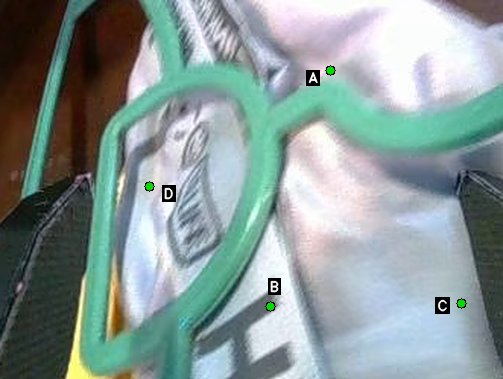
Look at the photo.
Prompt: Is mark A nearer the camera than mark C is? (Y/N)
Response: N

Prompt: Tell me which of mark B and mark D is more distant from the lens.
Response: Mark D

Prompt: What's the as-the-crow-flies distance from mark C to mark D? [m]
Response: 0.083 m

